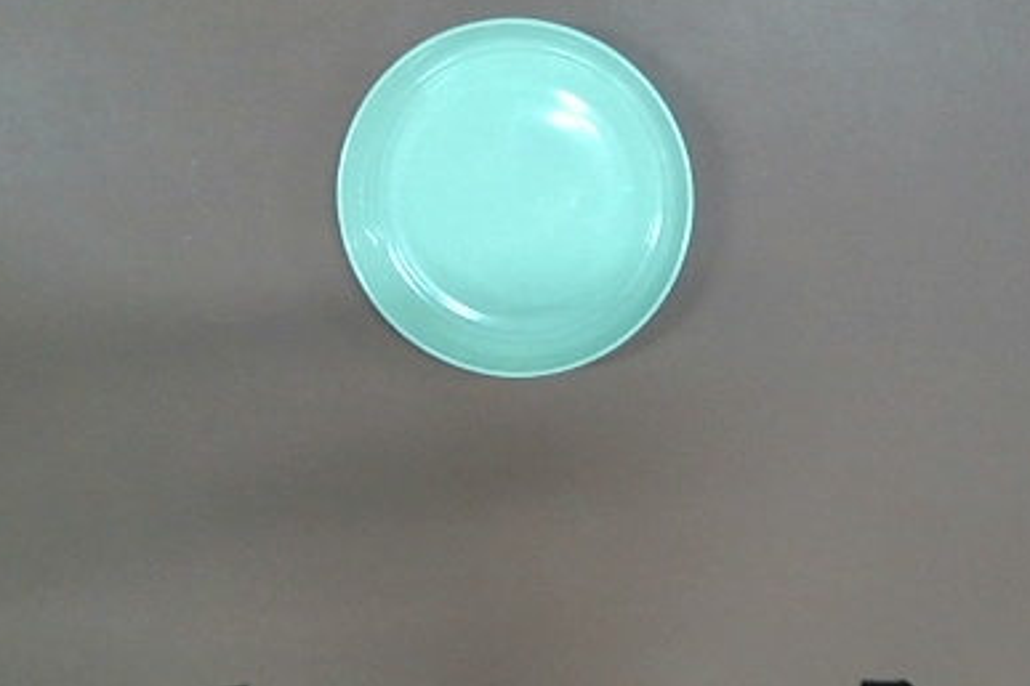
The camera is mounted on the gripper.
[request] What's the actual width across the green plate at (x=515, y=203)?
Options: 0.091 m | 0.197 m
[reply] 0.197 m
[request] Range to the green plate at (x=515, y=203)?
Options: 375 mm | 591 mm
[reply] 591 mm
